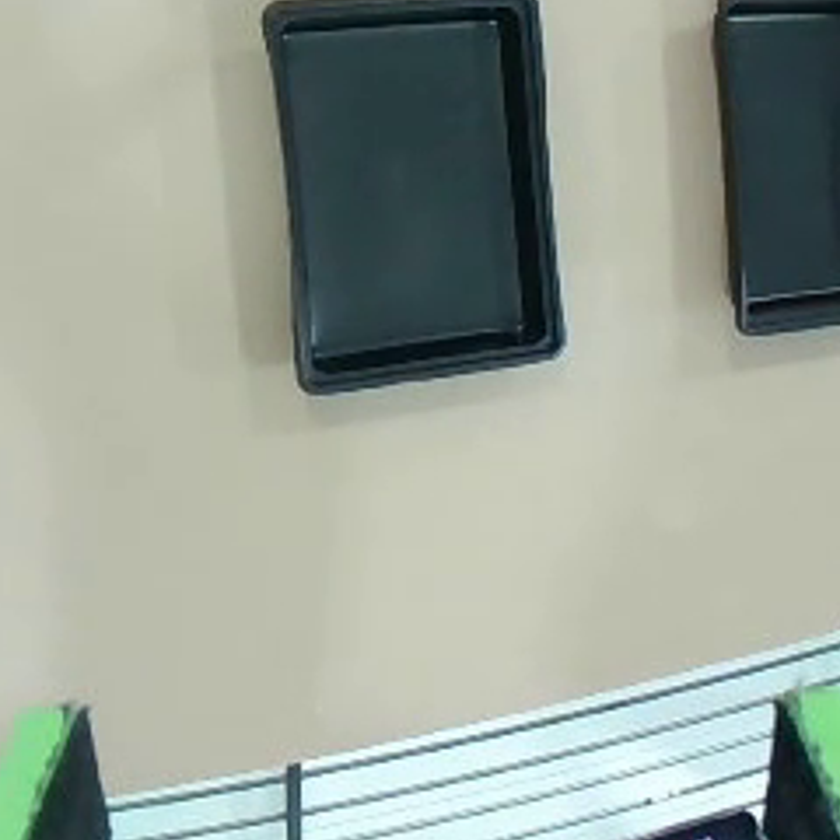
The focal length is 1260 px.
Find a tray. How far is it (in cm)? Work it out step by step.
Position in the image: (407, 92)
Edges: (287, 198), (549, 173)
Size in the image = sqrt((549 - 287)**2 + (198 - 173)**2) = 263 px
True size ~ 13.2 cm
Depth = focal length * true size / size in the image = 1260 * 13.2 / 263 = 63.2 cm
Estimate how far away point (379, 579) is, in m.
0.668
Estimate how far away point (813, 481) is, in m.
0.737
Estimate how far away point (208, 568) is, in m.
0.640
